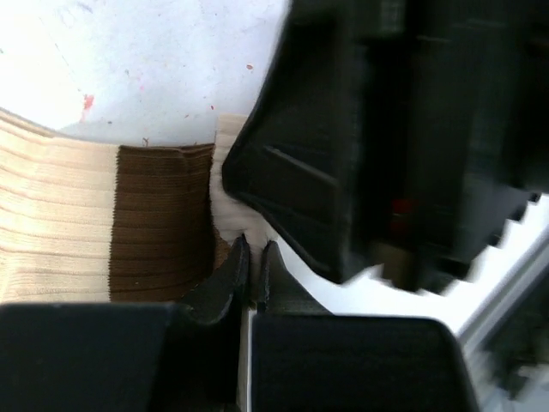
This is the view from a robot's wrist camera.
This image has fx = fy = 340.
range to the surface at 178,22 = 0.144 meters
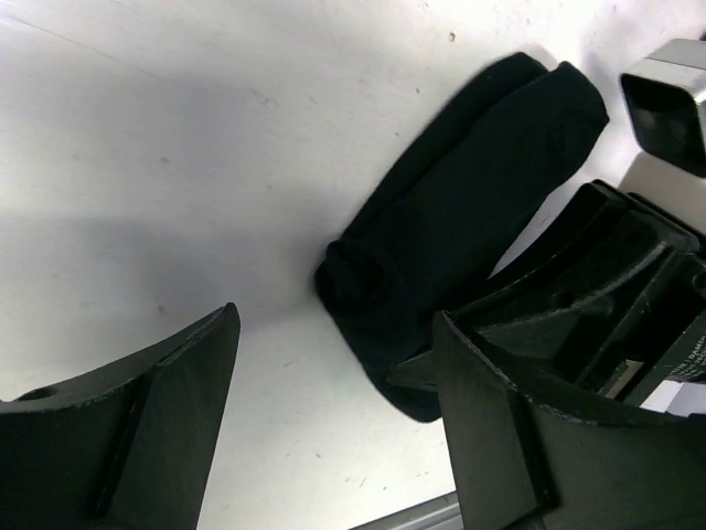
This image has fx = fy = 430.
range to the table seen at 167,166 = 0.128 meters
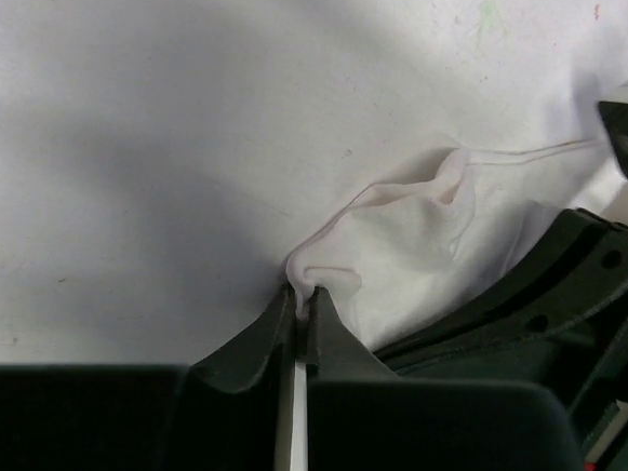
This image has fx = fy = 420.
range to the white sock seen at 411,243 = 0.165 meters
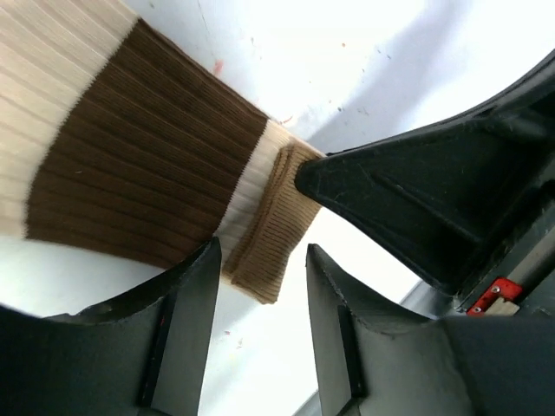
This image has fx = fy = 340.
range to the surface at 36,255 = 0.115 meters
